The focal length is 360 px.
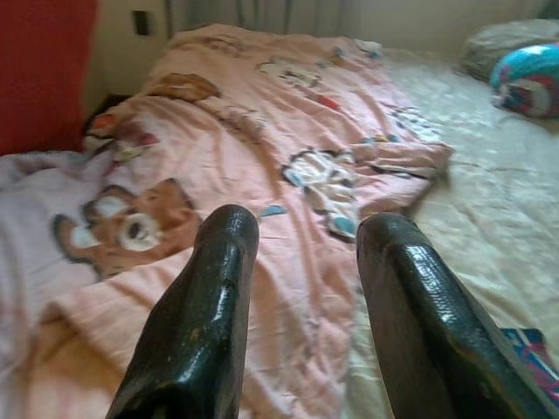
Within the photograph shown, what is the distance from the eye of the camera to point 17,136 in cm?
36.1

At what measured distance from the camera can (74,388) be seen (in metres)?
0.207

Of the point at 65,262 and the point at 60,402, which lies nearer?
the point at 60,402

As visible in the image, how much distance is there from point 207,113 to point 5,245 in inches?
13.47

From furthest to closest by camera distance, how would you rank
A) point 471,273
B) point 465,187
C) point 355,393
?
point 465,187
point 471,273
point 355,393

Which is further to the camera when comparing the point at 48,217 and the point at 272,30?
the point at 272,30

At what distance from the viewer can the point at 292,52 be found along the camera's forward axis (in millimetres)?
835

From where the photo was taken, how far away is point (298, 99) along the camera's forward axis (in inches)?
24.36

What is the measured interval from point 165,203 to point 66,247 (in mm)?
104

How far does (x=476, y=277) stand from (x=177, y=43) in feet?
2.516

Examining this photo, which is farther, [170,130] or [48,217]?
[170,130]

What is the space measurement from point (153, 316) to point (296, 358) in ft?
0.714

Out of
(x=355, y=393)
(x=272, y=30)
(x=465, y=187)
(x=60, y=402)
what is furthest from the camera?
(x=272, y=30)

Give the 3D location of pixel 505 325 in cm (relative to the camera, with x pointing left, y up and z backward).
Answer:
(-21.6, -11.4, -33.6)

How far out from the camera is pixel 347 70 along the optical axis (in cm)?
80.8

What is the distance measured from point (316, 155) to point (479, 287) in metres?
0.257

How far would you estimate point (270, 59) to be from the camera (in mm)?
787

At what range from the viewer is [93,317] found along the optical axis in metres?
0.226

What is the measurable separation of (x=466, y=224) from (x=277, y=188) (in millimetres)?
252

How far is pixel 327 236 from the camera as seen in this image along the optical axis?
0.335m

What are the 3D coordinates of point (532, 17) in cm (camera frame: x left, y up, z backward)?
(-69.1, 52.3, -96.3)

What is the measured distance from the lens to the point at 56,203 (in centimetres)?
33.1

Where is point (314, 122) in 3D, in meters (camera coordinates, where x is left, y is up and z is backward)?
(-0.053, 0.137, -0.562)
